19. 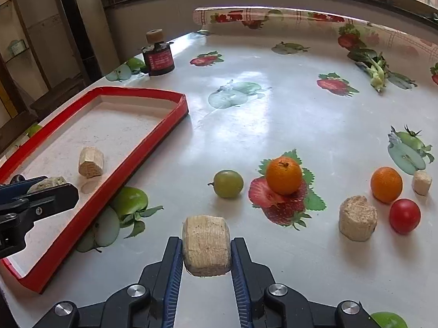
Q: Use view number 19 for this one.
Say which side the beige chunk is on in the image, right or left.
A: right
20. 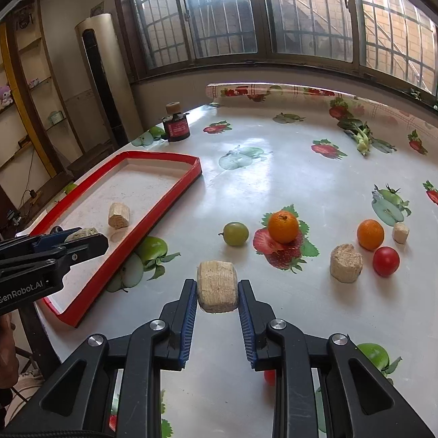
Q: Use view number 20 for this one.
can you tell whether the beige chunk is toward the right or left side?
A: right
